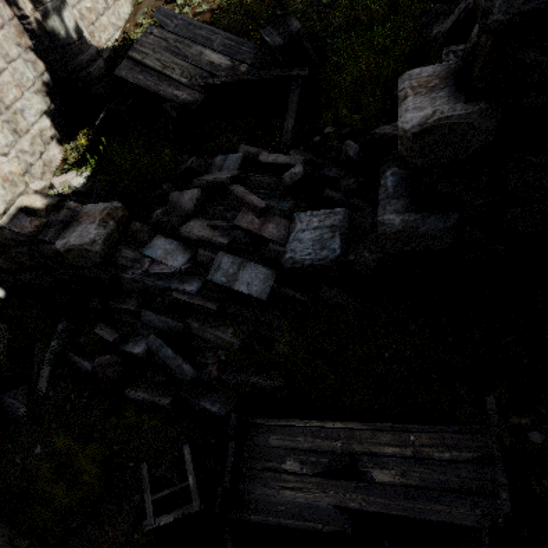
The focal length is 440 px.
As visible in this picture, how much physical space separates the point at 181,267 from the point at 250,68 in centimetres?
425

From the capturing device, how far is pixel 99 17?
10525 millimetres

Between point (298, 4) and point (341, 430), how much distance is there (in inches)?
308

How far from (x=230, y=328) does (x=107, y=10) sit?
9.62 m

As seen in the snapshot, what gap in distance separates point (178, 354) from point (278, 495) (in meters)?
1.92

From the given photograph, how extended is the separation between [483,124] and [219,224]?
9.94 ft

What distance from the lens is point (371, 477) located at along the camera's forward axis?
12.0 ft

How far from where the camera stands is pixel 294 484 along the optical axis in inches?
150

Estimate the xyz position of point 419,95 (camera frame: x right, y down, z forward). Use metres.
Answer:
(1.06, -1.31, 3.64)

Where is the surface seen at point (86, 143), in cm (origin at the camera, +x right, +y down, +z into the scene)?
(-383, -260, 898)

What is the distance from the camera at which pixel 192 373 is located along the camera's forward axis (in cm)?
488

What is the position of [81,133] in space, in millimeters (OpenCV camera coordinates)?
(-3951, -2803, 9002)

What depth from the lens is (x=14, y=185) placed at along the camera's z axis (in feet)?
18.0

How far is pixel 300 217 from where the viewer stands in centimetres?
531

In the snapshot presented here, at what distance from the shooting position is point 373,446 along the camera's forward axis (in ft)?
12.5

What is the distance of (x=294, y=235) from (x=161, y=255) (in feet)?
5.51

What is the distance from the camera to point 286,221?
214 inches

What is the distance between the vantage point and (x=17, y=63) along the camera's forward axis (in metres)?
8.18
